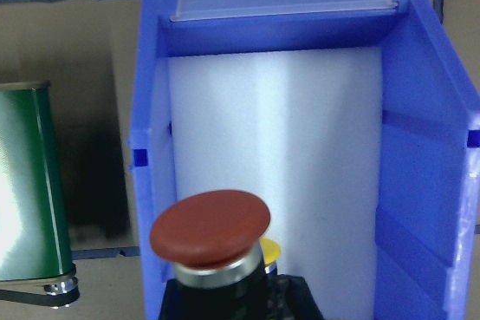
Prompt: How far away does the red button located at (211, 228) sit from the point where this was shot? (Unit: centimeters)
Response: The red button located at (211, 228) appears at a camera distance of 13.3 centimeters.

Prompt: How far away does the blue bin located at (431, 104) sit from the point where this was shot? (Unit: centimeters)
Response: The blue bin located at (431, 104) appears at a camera distance of 25.8 centimeters.

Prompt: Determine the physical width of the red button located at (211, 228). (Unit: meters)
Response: Edge to edge, the red button located at (211, 228) spans 0.041 meters.

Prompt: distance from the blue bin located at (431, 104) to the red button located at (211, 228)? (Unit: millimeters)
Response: In the real scene, the blue bin located at (431, 104) and the red button located at (211, 228) are separated by 199 millimeters, point to point.

